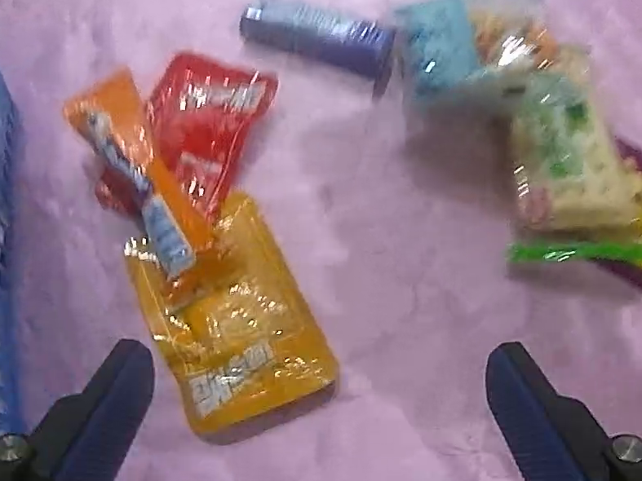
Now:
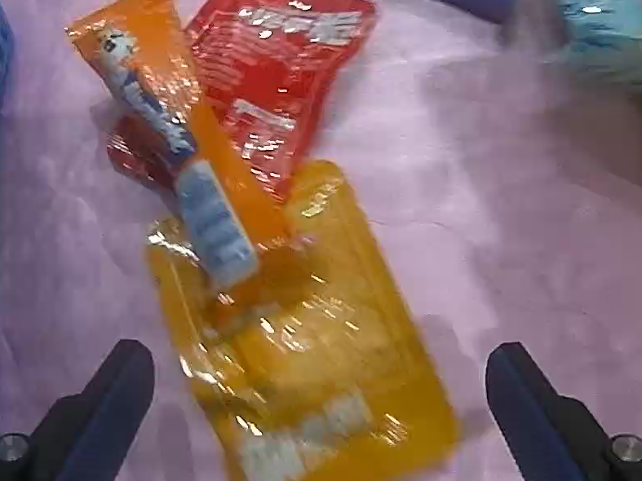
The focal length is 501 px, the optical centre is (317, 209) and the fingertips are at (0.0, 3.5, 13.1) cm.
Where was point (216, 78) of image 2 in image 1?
[167, 139]
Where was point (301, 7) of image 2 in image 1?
[224, 84]
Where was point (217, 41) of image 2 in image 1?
[167, 112]
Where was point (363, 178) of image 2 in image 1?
[269, 202]
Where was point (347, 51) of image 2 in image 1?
[257, 113]
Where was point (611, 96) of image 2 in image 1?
[466, 123]
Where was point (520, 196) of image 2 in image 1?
[384, 206]
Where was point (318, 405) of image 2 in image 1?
[240, 351]
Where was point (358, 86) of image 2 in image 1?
[267, 137]
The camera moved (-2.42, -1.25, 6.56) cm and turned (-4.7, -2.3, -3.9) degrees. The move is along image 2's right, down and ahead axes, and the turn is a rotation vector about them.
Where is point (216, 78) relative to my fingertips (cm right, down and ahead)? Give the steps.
Same point in image 1: (167, 139)
Lens distortion: too large to triangulate
Depth by eye ≈ 14.8 cm
Right of the camera ≈ -3.1 cm
Down from the camera ≈ -4.0 cm
From the fingertips = (right, down, depth) - fingertips = (-3.1, -4.0, 14.8) - (0.0, 3.5, 13.1) = (-3.1, -7.5, 1.7) cm
Between the fingers? no
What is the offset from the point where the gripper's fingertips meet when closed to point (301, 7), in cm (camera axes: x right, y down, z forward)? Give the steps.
Same point in image 1: (224, 84)
Lens distortion: small
Without the rotation = (224, 84) rotated by (4.7, 2.3, 3.9) degrees = (253, 35)
Shift in x = 253 - 301 = -48 px
Pixels from centre = 253 - 317 = -64 px
Depth = (focal length * move right - pixels from centre * move ahead) / shift = (501 * (-2.42) - (-64) * 6.56) / (-48) = (-1212.42 - (-419.84)) / (-48) = -792.58 / (-48) = 16.5 cm
Right of the camera ≈ -0.5 cm
Down from the camera ≈ -7.0 cm
From the fingertips = (right, down, depth) - fingertips = (-0.5, -7.0, 16.5) - (0.0, 3.5, 13.1) = (-0.5, -10.5, 3.4) cm
Between the fingers? no
